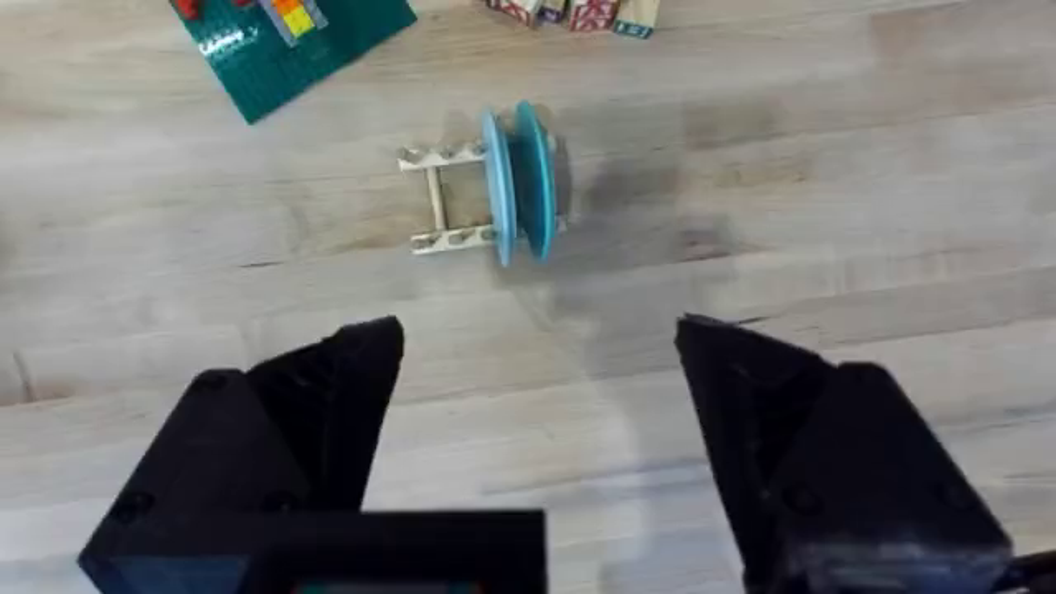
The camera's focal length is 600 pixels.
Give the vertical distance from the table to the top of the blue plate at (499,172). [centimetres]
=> 11.3 cm.
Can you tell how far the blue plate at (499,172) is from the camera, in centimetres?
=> 38.5 cm.
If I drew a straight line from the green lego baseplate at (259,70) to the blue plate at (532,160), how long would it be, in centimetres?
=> 25.0 cm.
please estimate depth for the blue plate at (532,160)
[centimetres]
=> 39.8 cm.
